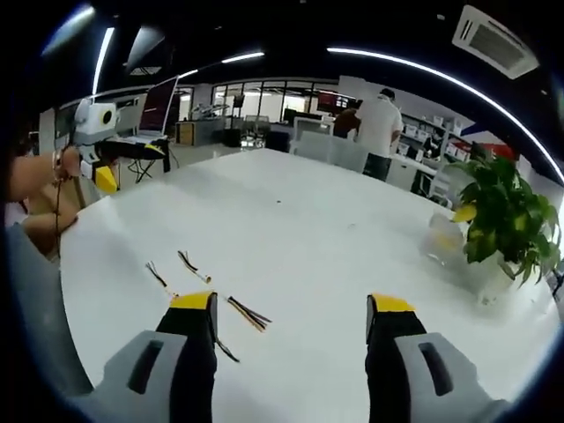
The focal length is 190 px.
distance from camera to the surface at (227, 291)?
It's roughly 25.0 centimeters from the lens.
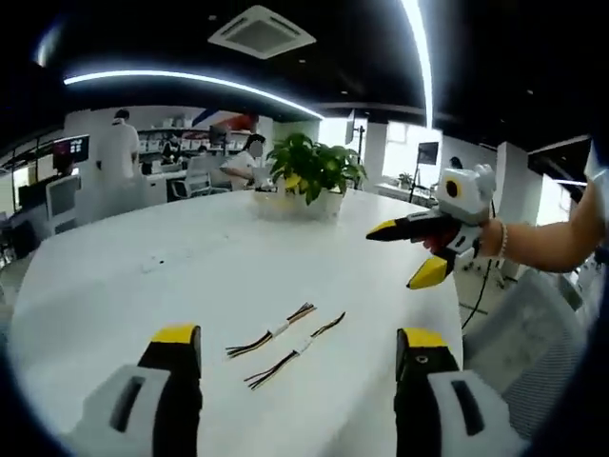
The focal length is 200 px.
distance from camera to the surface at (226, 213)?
It's roughly 75.9 centimeters from the lens.
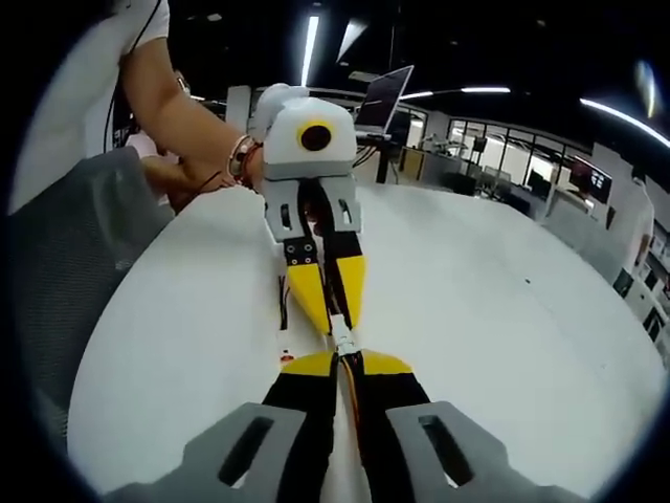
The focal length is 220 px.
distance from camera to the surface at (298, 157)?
It's roughly 15.3 centimeters from the lens.
